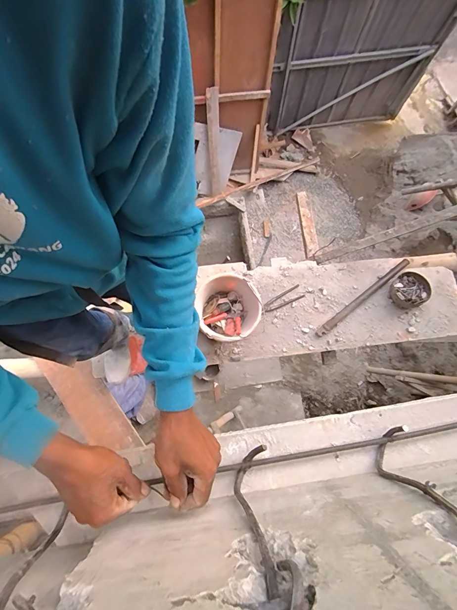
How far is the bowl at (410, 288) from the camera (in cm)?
132.5
